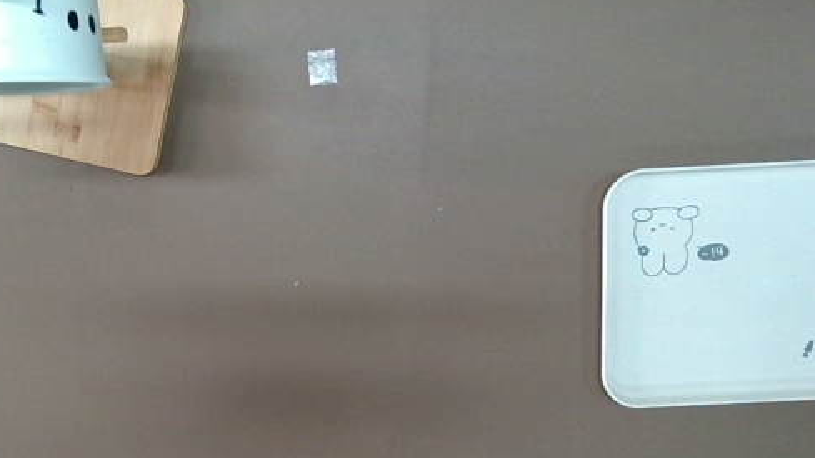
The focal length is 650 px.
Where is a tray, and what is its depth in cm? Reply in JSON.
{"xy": [729, 262], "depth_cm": 57.8}
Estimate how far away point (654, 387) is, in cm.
59.6
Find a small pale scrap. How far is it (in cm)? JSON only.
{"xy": [320, 60], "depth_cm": 56.3}
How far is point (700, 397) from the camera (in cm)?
59.7
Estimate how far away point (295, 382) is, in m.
0.608
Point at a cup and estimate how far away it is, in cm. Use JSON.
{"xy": [2, 20], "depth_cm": 28.8}
